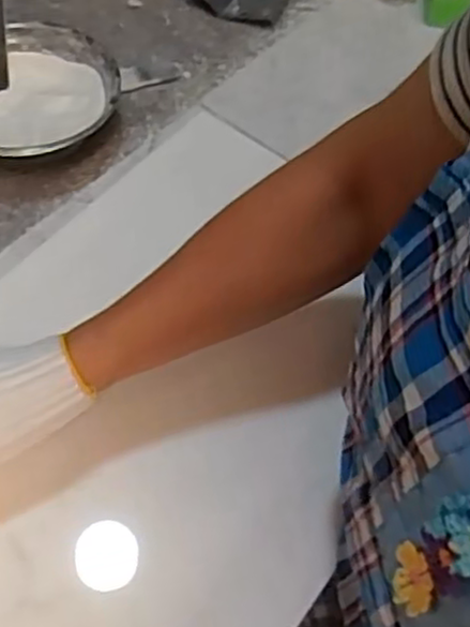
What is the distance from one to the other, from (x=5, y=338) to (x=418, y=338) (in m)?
0.353

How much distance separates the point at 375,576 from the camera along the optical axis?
14.09 inches

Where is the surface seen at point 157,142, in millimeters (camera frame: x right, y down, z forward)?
(-68, -151, 678)

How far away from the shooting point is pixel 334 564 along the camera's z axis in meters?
0.486

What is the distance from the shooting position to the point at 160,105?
0.725m

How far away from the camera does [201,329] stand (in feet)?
1.526

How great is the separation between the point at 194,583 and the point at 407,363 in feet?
0.771

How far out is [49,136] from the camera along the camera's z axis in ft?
2.004

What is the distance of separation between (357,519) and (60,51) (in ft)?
1.689

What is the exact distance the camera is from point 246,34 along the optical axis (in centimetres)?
79.6

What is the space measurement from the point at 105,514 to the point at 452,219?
11.50 inches

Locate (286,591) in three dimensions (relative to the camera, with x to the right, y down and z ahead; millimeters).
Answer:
(30, 163, 476)

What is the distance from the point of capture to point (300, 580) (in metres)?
0.480

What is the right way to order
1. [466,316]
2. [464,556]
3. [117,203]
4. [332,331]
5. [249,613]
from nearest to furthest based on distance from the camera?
[464,556] → [466,316] → [249,613] → [332,331] → [117,203]

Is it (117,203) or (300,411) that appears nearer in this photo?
(300,411)

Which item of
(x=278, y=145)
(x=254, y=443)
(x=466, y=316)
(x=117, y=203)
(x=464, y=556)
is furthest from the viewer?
(x=278, y=145)

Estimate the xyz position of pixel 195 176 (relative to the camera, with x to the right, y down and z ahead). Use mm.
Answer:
(-34, -118, 668)

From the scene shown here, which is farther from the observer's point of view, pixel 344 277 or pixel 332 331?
pixel 332 331

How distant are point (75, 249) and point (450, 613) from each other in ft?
1.347

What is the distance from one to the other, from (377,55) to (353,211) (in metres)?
0.413

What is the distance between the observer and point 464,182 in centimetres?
30.4

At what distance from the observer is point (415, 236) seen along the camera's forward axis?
1.071ft

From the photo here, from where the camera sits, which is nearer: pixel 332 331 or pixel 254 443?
pixel 254 443
